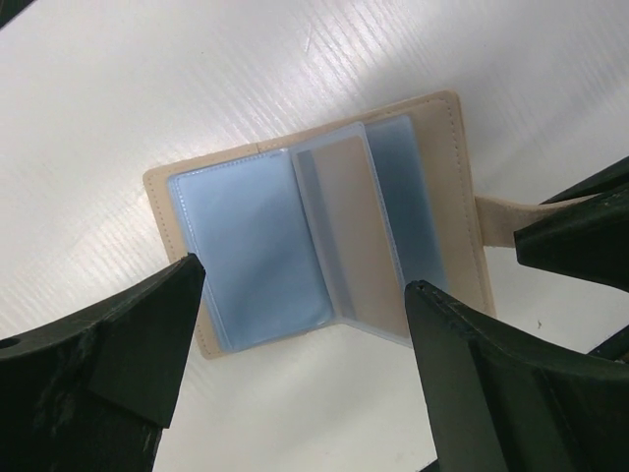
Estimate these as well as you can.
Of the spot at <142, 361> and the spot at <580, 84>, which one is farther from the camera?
The farther one is the spot at <580, 84>.
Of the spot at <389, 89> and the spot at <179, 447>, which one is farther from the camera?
The farther one is the spot at <179, 447>.
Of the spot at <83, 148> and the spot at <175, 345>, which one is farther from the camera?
The farther one is the spot at <83, 148>.
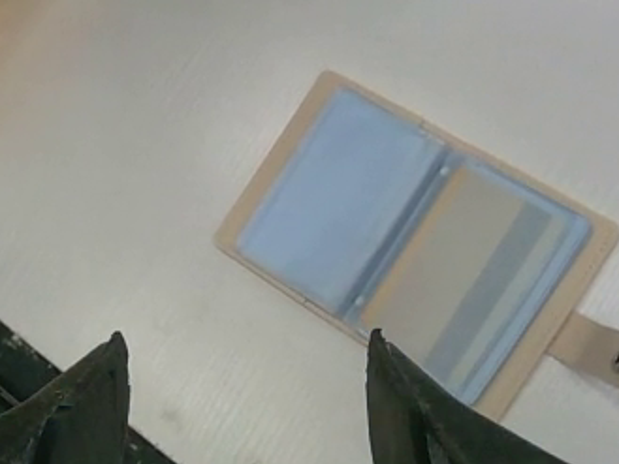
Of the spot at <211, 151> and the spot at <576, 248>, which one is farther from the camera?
The farther one is the spot at <211, 151>.
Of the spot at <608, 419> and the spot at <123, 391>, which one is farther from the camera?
The farther one is the spot at <608, 419>.
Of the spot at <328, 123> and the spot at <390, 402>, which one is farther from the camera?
The farther one is the spot at <328, 123>.
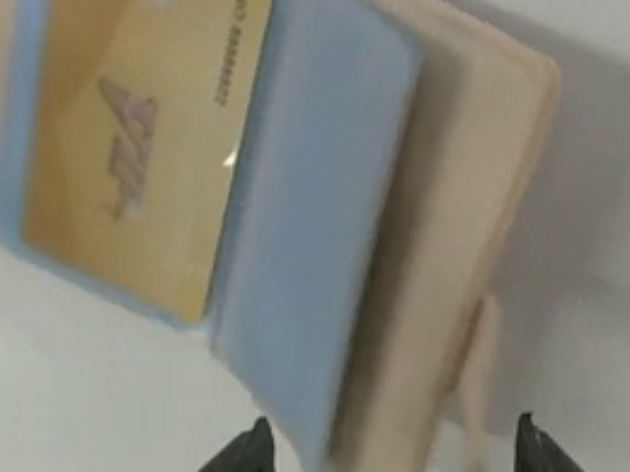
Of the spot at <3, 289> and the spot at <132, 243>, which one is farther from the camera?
The farther one is the spot at <3, 289>.
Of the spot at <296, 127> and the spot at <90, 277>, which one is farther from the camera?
The farther one is the spot at <90, 277>.
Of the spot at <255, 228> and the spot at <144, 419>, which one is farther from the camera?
The farther one is the spot at <144, 419>.
